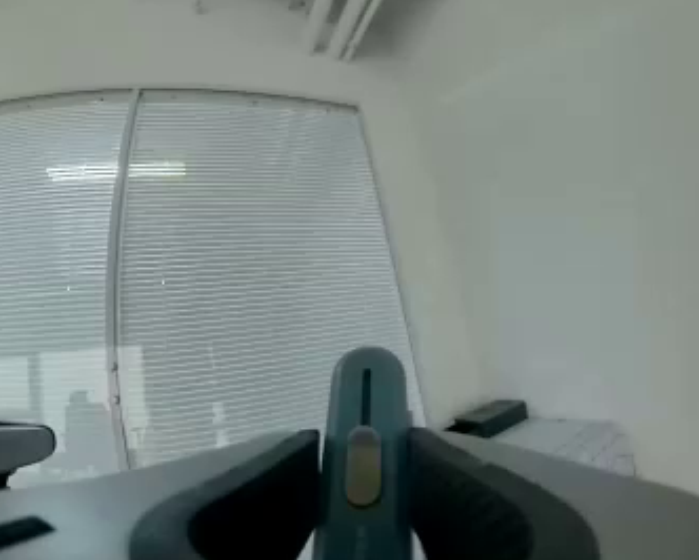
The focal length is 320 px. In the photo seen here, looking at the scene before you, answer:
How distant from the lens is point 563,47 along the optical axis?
745 millimetres

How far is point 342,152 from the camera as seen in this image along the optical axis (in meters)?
1.379

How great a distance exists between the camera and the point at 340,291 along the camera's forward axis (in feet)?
3.959

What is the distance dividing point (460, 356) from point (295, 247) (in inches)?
31.77

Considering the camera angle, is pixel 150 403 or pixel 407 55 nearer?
pixel 150 403

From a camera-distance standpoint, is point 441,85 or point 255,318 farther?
point 441,85

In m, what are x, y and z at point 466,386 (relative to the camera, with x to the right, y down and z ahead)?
(0.486, 0.447, 1.244)

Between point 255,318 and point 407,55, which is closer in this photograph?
point 255,318

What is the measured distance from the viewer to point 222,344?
1009 millimetres

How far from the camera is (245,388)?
99.9cm

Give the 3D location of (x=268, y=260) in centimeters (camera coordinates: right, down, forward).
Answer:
(-29.5, -7.3, 113.9)

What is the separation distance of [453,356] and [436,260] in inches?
16.71

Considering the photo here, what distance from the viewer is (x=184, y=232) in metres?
1.053

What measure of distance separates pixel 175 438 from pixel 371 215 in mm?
1108

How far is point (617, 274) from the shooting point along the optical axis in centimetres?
71.5

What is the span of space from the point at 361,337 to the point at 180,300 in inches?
25.75

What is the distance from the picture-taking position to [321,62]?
1.472 meters

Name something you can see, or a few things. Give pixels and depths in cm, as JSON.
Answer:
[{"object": "knife", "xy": [361, 485], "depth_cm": 9.0}]
